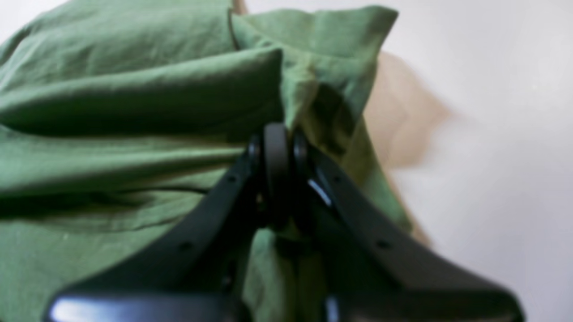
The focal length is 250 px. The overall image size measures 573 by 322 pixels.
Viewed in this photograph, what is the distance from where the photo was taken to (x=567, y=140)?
11.9 cm

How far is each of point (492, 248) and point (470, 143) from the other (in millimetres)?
50

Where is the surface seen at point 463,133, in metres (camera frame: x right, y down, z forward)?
(0.091, -0.014, 0.125)

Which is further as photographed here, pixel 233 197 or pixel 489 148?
pixel 489 148

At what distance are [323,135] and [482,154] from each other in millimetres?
80

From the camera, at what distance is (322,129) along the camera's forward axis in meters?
0.122

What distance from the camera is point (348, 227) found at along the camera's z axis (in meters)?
0.064

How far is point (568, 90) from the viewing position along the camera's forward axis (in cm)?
12.7

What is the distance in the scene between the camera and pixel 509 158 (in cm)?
12.0

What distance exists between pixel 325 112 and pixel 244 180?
0.059 meters

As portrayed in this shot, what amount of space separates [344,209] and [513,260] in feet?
0.321

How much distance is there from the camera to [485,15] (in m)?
0.143

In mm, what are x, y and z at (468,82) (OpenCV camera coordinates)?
(98, -43, 133)

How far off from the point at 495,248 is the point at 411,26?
12.7 cm

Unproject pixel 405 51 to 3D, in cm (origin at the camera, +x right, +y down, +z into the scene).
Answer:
(6.8, -6.4, 14.2)

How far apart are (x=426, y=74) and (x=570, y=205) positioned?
9.0 cm

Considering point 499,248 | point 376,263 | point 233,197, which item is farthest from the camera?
point 499,248

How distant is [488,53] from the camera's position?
0.136 meters

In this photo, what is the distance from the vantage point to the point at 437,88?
0.436ft

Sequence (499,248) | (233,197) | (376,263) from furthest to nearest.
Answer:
(499,248) → (233,197) → (376,263)

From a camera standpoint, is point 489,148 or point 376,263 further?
point 489,148

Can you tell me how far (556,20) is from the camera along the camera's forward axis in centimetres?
13.8

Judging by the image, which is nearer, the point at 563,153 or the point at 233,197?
the point at 233,197
